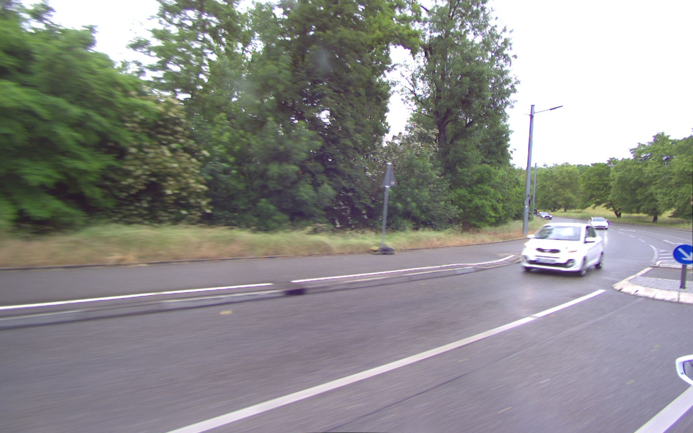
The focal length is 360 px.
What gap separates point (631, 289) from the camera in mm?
7607

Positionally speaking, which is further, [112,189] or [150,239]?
[112,189]

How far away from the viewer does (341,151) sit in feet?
53.3

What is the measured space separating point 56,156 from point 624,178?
67.7 meters

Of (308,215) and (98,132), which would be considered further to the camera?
(308,215)

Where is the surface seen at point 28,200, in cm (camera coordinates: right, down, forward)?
(-740, -40, 821)

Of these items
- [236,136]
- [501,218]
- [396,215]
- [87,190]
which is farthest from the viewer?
[501,218]

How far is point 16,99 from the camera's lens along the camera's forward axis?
24.1 ft

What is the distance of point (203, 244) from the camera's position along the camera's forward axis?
8.86 m

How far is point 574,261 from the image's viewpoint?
10348 mm

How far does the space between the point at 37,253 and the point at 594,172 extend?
269ft

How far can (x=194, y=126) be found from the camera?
42.2ft

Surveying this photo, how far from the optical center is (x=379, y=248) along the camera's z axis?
1181cm

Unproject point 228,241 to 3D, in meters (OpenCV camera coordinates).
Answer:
(-3.24, 0.59, 9.53)

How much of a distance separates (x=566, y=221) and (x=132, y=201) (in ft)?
47.6

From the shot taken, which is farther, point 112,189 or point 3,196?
point 112,189

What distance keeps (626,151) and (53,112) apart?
229ft

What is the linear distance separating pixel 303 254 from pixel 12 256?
6171 mm

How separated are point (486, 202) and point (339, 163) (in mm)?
13942

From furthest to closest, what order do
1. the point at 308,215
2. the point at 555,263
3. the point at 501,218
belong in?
1. the point at 501,218
2. the point at 308,215
3. the point at 555,263

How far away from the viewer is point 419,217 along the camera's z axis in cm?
1888

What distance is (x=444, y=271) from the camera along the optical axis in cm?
978

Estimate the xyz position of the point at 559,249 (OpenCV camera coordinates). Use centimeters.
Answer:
(627, 87, 1060)
